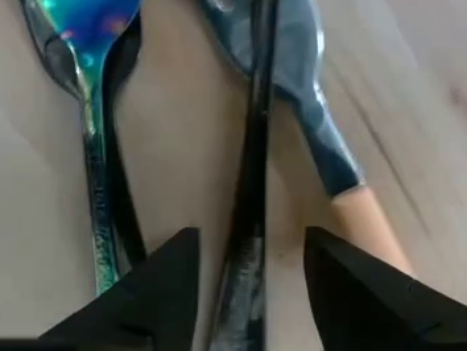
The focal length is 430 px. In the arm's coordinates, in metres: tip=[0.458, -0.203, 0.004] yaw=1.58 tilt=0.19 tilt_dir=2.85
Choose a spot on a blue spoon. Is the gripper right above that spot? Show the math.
Blue spoon: pixel (86, 21)
Spot straight below the gripper: (263, 251)
Gap right in the picture ≈ -0.040 m
Gap up in the picture ≈ 0.054 m
Picture right, in the arm's axes = (cos(yaw), sin(yaw)) = (cos(1.58), sin(1.58)) = (-0.009, 1.000)
Picture up, in the arm's axes = (-sin(yaw), cos(yaw)) = (-1.000, -0.009)
Move = gap right × picture right + gap up × picture up = -0.040 × (-0.009, 1.000) + 0.054 × (-1.000, -0.009) = (-0.054, -0.040) m
Goal = tip + move = (0.458, -0.203) + (-0.054, -0.040) = (0.404, -0.243) m
Length of the move = √((-0.054)² + (-0.040)²) = 0.067 m
Lined up (within 0.02 m)? 0.067 ≥ 0.02, so no
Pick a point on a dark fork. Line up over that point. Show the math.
Dark fork: pixel (253, 140)
Spot straight below the gripper: (263, 251)
Gap right in the picture ≈ -0.004 m
Gap up in the picture ≈ 0.029 m
Picture right, in the arm's axes = (cos(yaw), sin(yaw)) = (cos(1.58), sin(1.58)) = (-0.009, 1.000)
Picture up, in the arm's axes = (-sin(yaw), cos(yaw)) = (-1.000, -0.009)
Move = gap right × picture right + gap up × picture up = -0.004 × (-0.009, 1.000) + 0.029 × (-1.000, -0.009) = (-0.029, -0.004) m
Goal = tip + move = (0.458, -0.203) + (-0.029, -0.004) = (0.429, -0.207) m
Length of the move = √((-0.029)² + (-0.004)²) = 0.029 m
Lined up to begin with (within 0.02 m)? 0.029 ≥ 0.02, so no
